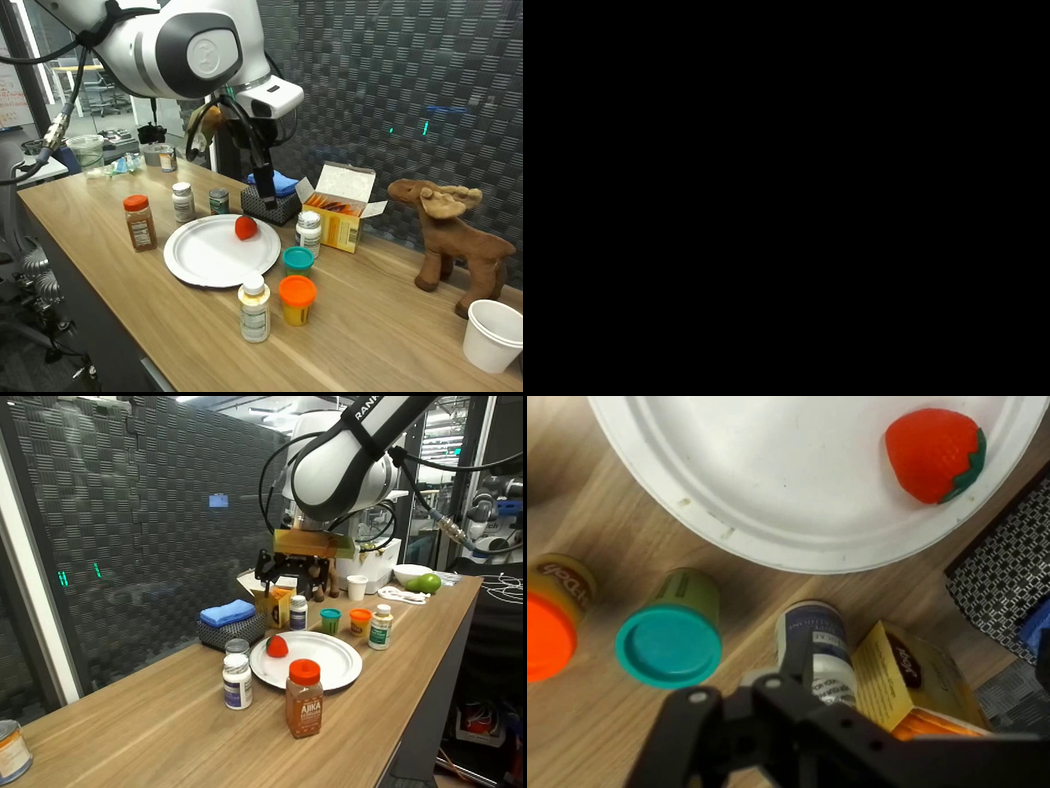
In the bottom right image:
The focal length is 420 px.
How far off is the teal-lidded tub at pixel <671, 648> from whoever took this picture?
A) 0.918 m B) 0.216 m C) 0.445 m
B) 0.216 m
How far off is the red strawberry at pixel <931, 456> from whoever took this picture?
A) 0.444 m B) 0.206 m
B) 0.206 m
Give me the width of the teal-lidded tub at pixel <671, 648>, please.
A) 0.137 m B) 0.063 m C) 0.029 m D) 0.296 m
B) 0.063 m
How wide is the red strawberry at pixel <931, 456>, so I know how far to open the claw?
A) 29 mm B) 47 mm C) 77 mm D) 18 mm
B) 47 mm
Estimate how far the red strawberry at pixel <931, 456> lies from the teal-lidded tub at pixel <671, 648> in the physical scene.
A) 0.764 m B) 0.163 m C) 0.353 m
B) 0.163 m
